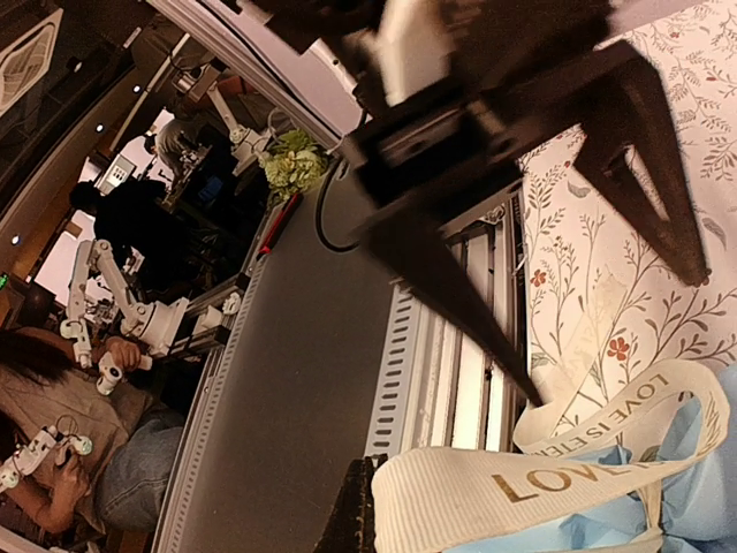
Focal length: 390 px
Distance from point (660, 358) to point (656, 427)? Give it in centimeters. 4.4 centimeters
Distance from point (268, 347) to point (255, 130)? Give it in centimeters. 92.8 centimeters
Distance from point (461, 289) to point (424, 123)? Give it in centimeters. 5.2 centimeters
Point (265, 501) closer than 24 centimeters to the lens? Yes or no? no
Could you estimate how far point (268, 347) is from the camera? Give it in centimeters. 53.3 centimeters
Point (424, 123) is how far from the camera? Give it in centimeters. 11.5 centimeters
